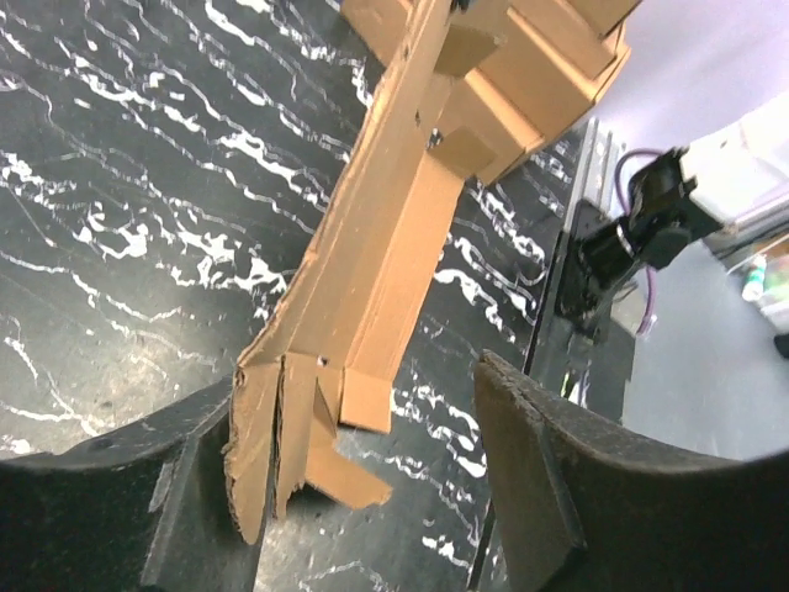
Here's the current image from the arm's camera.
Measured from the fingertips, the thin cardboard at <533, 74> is 0.436m away.
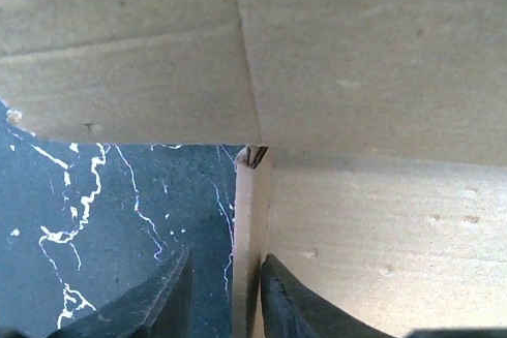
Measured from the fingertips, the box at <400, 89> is 0.092m away.
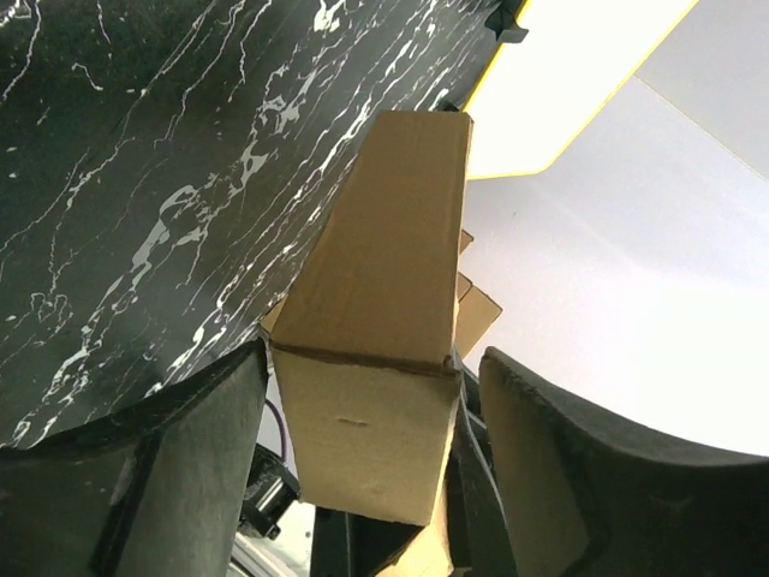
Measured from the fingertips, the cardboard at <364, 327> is 0.024m away.
